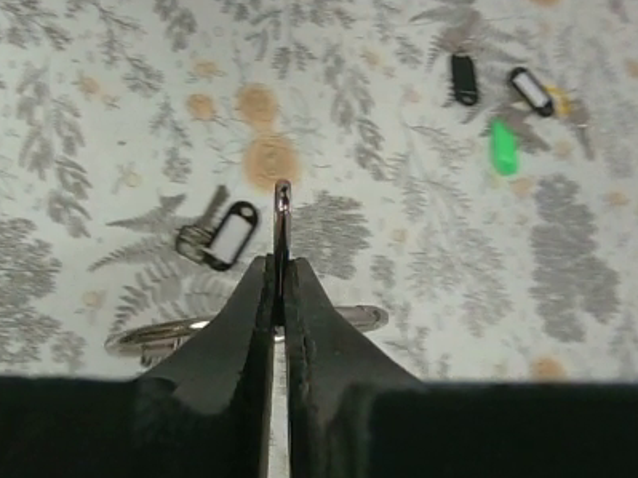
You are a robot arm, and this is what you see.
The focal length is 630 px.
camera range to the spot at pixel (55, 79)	357 millimetres.
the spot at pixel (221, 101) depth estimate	397 millimetres.
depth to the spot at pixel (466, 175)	466 millimetres.
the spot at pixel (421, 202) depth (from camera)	445 millimetres.
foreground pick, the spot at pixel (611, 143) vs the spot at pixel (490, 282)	The spot at pixel (490, 282).
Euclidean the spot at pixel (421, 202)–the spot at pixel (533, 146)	120 millimetres.
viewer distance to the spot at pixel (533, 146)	498 millimetres.
